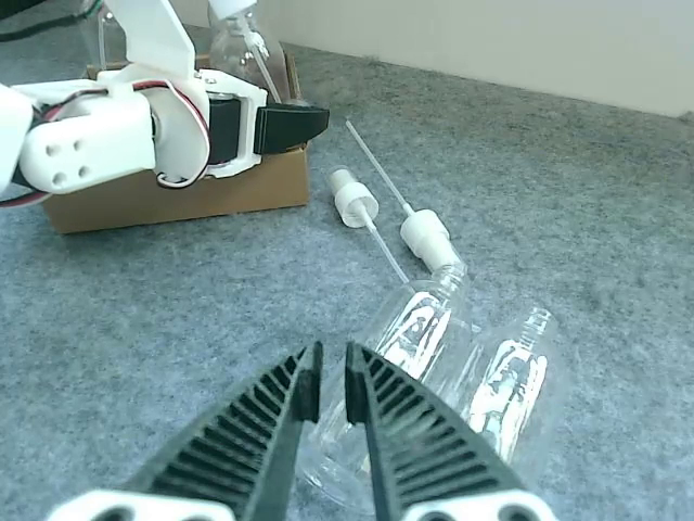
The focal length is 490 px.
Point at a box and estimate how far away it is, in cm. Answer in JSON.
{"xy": [126, 201], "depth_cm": 28.1}
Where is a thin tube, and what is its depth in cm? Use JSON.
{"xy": [350, 127], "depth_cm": 37.7}
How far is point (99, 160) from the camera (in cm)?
19.8
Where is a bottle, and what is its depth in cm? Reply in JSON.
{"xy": [244, 51], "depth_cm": 25.8}
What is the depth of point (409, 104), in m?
0.40
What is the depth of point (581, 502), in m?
0.18
